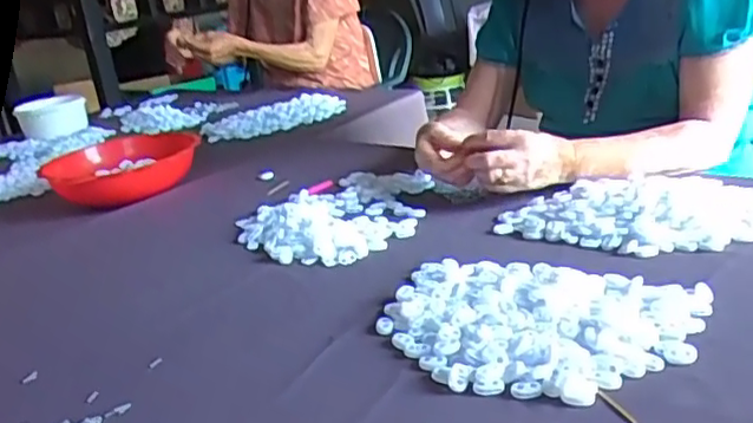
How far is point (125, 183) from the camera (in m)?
1.09
